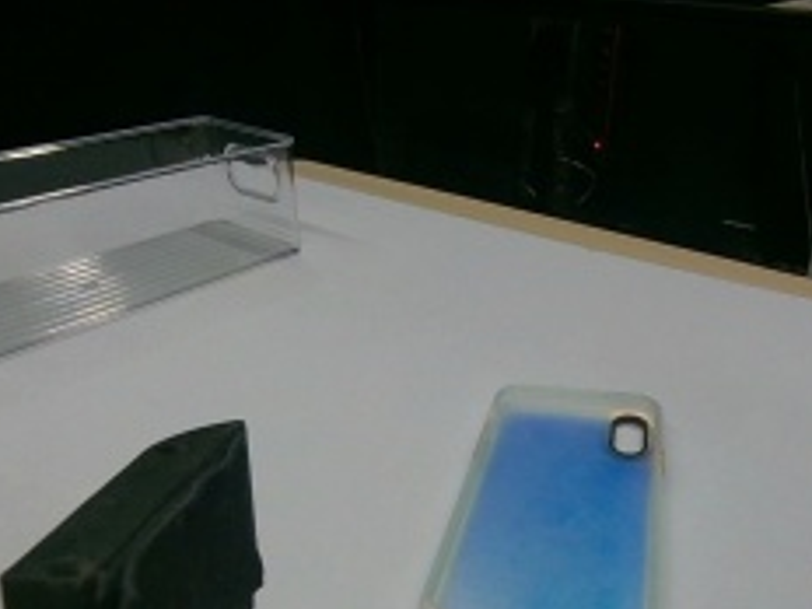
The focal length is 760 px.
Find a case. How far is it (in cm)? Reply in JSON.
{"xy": [547, 523], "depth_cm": 28.0}
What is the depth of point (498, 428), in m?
0.329
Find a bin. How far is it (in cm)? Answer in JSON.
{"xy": [40, 243], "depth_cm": 39.5}
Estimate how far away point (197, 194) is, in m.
0.472
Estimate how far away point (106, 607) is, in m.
0.062
